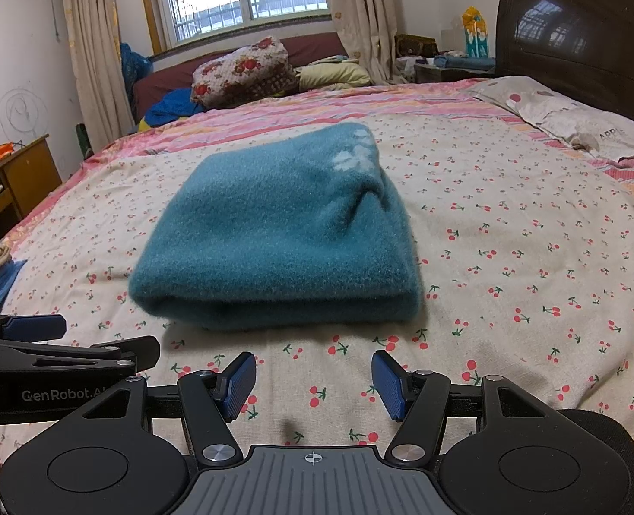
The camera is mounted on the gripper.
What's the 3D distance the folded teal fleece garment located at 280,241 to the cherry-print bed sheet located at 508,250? roughly 214 mm
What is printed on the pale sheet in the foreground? Small red cherries
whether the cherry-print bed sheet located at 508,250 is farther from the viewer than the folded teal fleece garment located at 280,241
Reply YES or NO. YES
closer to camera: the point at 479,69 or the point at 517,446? Closer: the point at 517,446
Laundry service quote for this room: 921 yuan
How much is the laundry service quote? 921 yuan
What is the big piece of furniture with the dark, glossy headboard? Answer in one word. Bed
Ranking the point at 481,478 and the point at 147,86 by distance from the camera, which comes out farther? Farther: the point at 147,86
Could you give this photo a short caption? Folded teal garment on a bed
